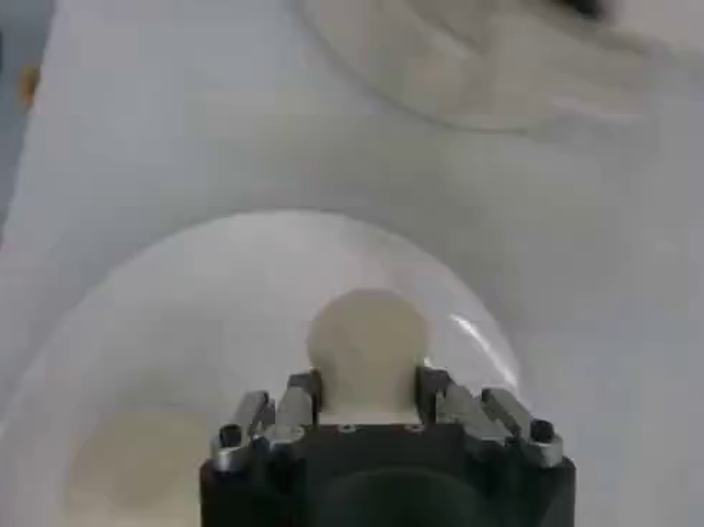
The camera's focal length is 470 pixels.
**Question:** Is it the point at <548, 131> or the point at <139, 341> that's closer to the camera?
**Answer:** The point at <139, 341>.

**Question:** For this image, determine the depth of the point at <204, 169>.
**Answer:** 29cm.

**Question:** distance camera the point at <135, 384>
**Answer:** 25cm.

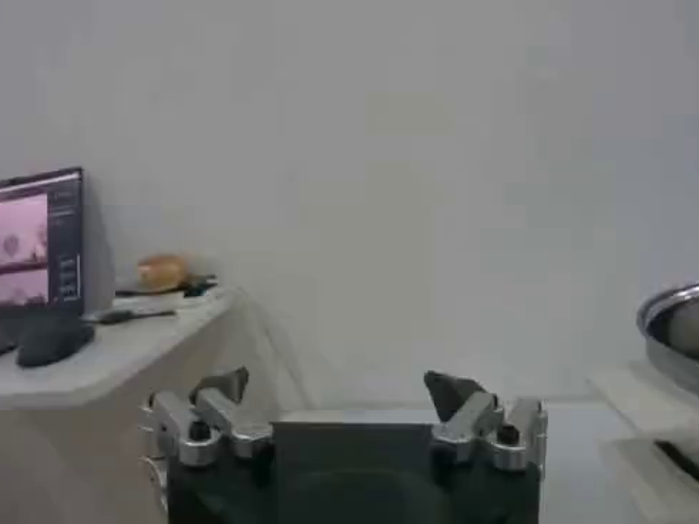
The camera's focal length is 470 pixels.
**Question:** For this image, determine the depth of the point at <698, 110>.
**Answer:** 60cm.

**Question:** distance camera the point at <4, 219>
**Answer:** 79cm.

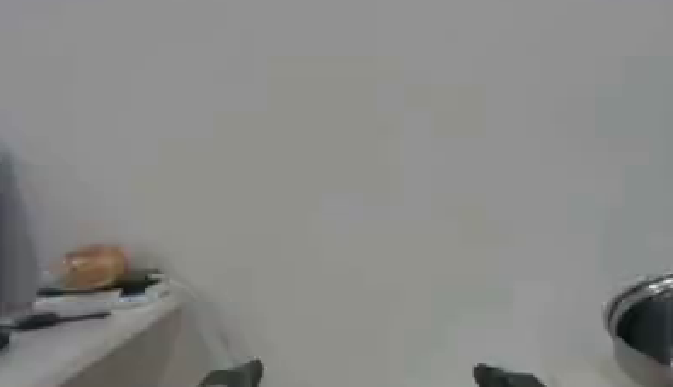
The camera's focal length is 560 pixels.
**Question:** For this image, determine the depth of the point at <653, 5>.
**Answer:** 64cm.

**Question:** distance camera the point at <14, 4>
**Answer:** 82cm.

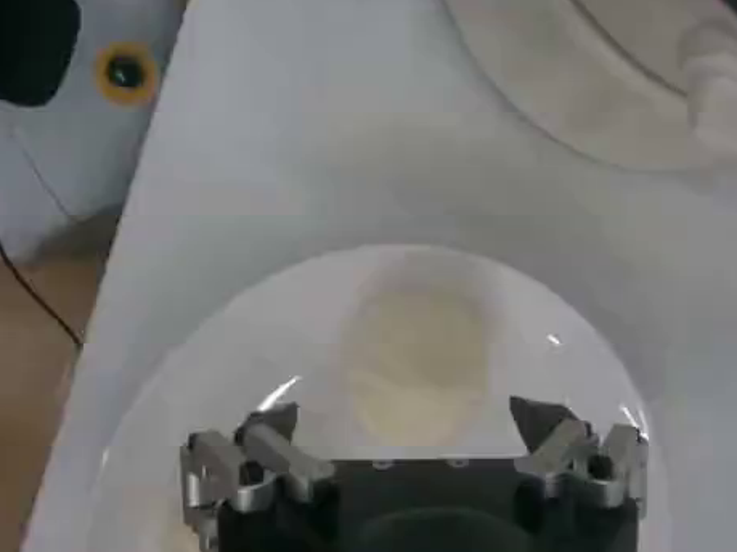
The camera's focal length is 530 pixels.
**Question:** For this image, determine the depth of the point at <574, 56>.
**Answer:** 25cm.

**Question:** distance camera the point at <44, 60>
**Answer:** 70cm.

